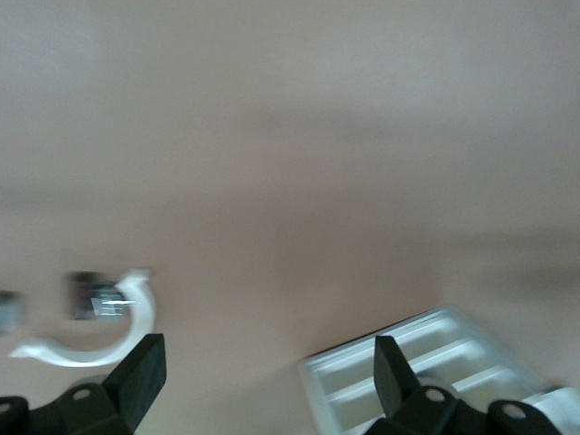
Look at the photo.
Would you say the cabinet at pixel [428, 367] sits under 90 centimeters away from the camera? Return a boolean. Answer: true
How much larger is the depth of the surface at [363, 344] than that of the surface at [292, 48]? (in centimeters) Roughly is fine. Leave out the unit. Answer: 19
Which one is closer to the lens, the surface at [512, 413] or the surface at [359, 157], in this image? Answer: surface at [512, 413]
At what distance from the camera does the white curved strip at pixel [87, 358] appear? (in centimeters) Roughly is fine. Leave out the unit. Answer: 51
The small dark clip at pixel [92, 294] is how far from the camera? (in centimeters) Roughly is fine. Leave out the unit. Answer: 48
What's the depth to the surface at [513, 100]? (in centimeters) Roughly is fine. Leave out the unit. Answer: 55
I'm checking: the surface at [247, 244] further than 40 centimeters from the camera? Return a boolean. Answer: true
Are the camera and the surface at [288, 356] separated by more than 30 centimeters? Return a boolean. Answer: true
